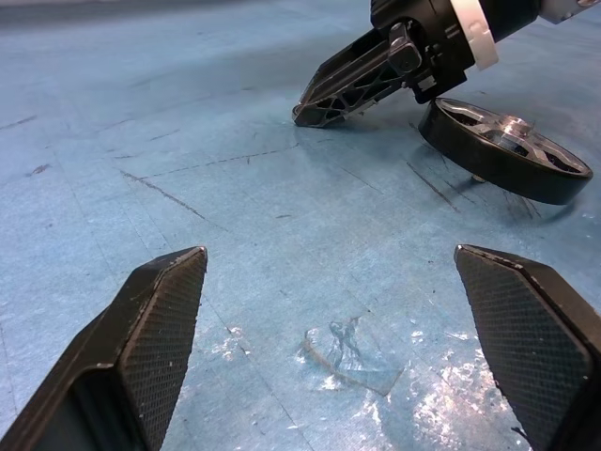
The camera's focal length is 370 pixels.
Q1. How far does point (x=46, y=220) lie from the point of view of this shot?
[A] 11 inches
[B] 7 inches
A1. B

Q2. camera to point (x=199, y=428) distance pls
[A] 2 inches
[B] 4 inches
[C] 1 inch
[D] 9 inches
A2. B

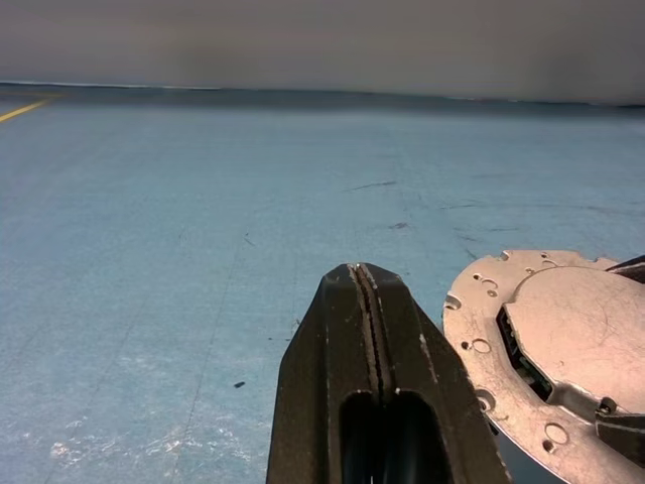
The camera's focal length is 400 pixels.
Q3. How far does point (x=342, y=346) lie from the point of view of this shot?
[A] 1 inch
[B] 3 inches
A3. B

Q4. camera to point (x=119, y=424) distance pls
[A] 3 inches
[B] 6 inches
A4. B

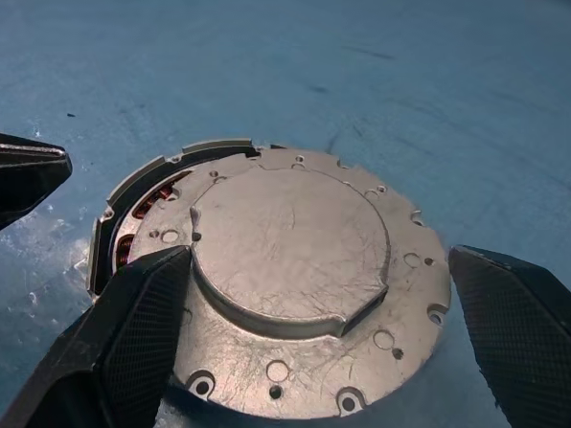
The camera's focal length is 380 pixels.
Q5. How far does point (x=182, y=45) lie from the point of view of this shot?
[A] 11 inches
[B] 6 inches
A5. A

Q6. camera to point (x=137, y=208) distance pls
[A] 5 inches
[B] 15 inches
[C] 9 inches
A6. A

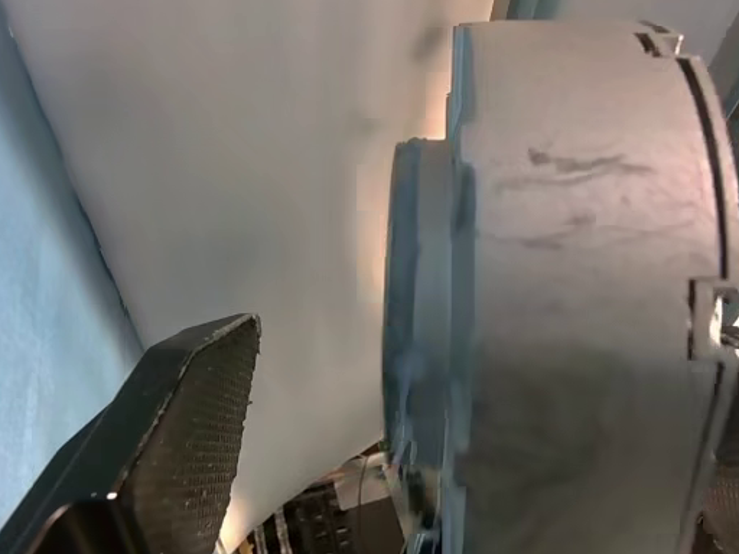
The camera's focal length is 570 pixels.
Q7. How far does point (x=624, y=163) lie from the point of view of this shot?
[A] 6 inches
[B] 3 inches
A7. B

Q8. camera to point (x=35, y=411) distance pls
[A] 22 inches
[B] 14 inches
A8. B

